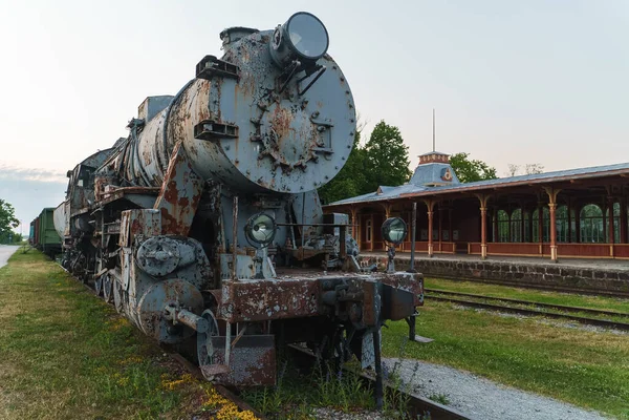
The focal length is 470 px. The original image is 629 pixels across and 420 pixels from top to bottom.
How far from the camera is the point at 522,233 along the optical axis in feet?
77.9

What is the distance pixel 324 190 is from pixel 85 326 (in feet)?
97.1

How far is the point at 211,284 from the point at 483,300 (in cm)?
923

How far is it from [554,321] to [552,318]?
1.12 ft

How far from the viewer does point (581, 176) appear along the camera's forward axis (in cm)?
1537

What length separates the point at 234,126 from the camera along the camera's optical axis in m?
4.60

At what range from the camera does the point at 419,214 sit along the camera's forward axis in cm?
2825

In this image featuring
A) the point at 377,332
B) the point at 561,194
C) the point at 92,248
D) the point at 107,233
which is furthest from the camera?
the point at 561,194

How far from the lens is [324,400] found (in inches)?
168

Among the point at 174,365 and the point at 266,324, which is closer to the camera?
the point at 266,324

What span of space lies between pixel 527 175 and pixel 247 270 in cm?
2119

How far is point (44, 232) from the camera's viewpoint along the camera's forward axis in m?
25.4

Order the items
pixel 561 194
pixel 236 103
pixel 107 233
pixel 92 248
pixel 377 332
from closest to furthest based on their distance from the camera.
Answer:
pixel 377 332
pixel 236 103
pixel 107 233
pixel 92 248
pixel 561 194

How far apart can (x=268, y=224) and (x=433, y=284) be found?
13.9m

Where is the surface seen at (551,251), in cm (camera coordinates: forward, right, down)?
(1758, 883, 154)

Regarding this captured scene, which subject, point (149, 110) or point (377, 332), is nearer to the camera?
point (377, 332)

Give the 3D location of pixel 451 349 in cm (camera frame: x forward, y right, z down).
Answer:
(673, 195, 198)

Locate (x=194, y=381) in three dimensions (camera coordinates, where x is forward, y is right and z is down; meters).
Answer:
(4.81, -1.22, 1.74)

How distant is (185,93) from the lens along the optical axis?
552 cm

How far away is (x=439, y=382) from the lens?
201 inches

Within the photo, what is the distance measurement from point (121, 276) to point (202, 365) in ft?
7.45

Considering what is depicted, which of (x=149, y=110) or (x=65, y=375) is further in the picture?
(x=149, y=110)

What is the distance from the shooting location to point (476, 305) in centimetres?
1108
